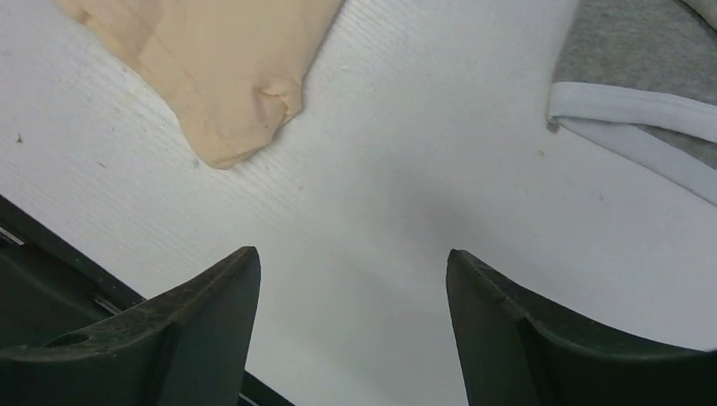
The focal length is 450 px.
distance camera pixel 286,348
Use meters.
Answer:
0.294
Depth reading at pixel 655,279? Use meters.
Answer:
0.277
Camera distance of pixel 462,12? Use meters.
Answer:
0.246
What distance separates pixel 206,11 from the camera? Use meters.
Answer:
0.246
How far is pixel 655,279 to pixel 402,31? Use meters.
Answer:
0.217
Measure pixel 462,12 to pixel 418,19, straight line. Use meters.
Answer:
0.025
